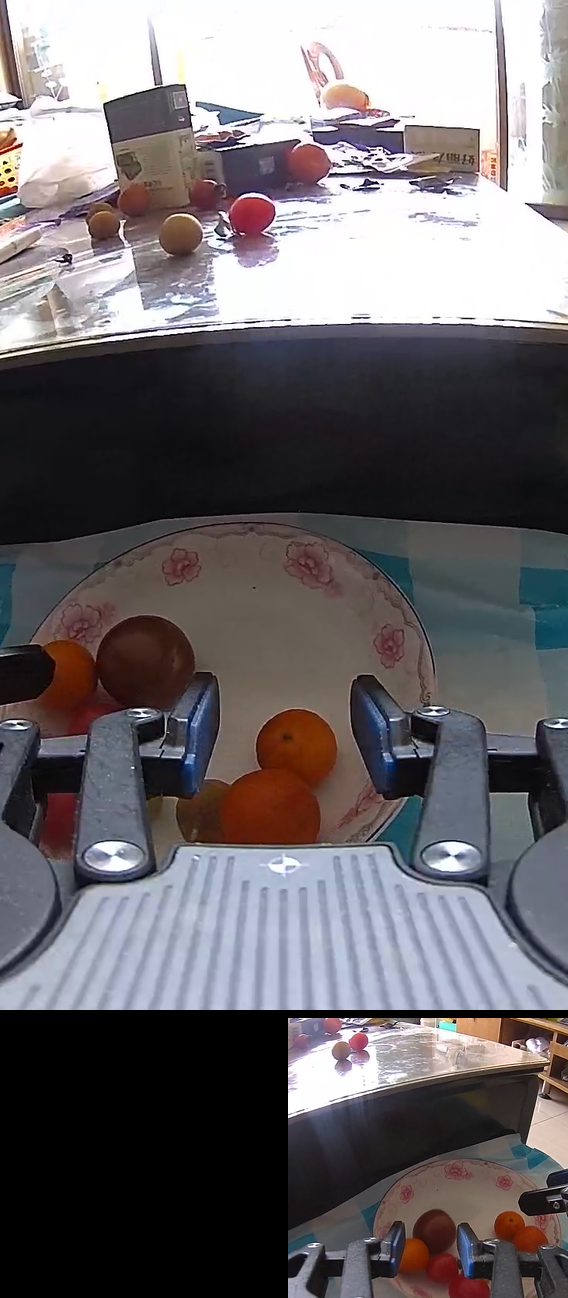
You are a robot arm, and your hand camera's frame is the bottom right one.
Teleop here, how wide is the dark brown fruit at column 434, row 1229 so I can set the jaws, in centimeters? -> The dark brown fruit at column 434, row 1229 is roughly 3.9cm across.
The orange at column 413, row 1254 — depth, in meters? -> The distance from the camera to the orange at column 413, row 1254 is 0.204m.
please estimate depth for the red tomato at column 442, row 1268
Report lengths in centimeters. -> The camera sees the red tomato at column 442, row 1268 at a depth of 20.6cm.
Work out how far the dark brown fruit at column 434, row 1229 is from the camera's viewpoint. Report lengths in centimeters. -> The distance from the camera to the dark brown fruit at column 434, row 1229 is 22.1cm.
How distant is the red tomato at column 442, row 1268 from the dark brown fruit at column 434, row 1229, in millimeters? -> The red tomato at column 442, row 1268 lies at a distance from the dark brown fruit at column 434, row 1229 of about 35mm.
